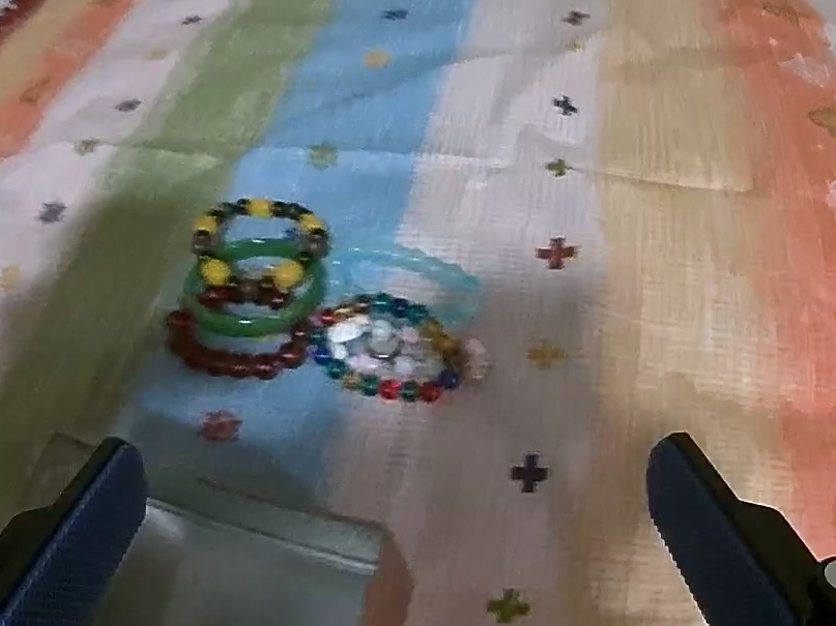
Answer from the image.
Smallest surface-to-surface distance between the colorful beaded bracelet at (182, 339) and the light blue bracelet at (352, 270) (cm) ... 2 cm
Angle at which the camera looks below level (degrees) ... 57 deg
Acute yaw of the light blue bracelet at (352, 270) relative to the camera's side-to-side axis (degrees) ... 23 deg
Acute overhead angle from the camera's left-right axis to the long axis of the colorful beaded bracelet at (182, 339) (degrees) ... 7 deg
